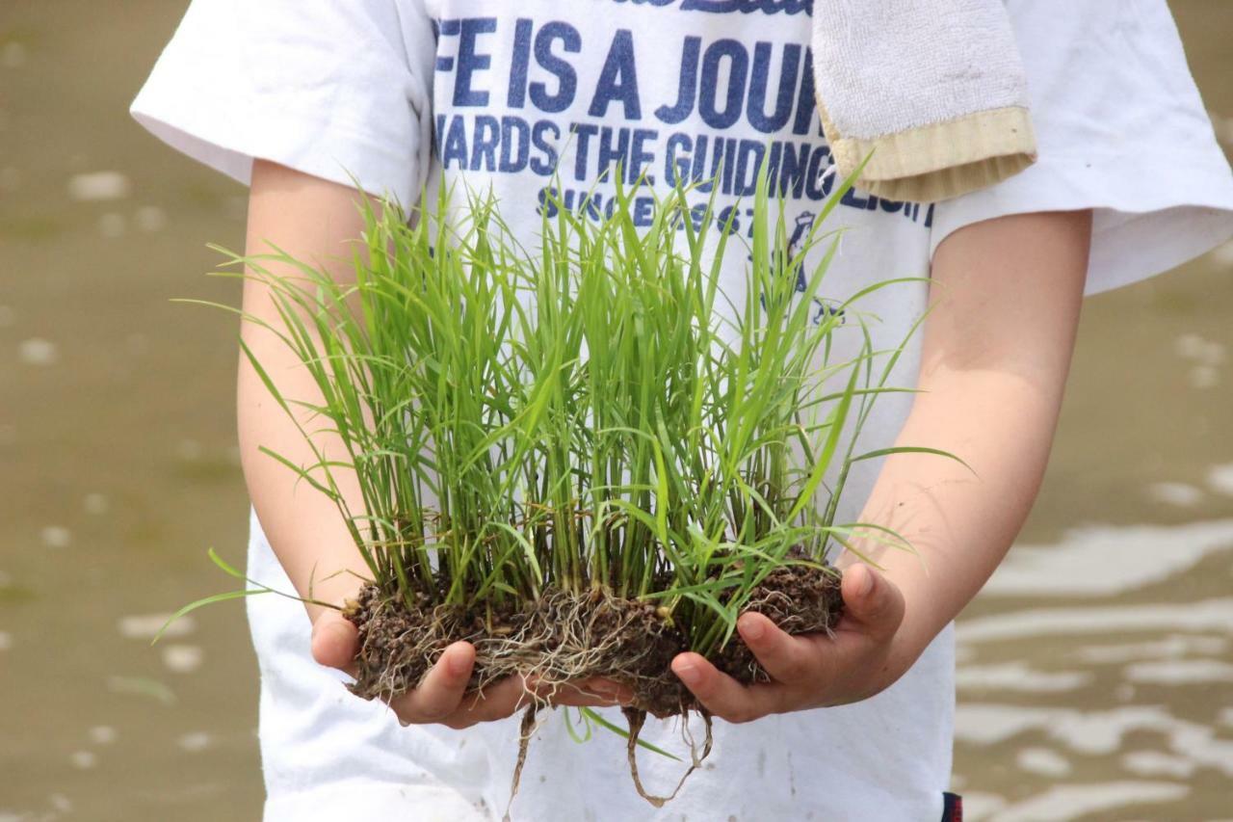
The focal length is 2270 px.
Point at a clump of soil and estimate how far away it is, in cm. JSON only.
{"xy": [576, 645], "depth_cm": 86.3}
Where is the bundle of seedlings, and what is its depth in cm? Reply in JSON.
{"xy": [578, 437], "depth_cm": 90.2}
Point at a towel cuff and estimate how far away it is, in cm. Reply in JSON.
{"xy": [938, 154], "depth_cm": 100.0}
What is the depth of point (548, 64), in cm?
105.5
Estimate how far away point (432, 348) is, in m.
0.908
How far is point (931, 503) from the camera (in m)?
1.001
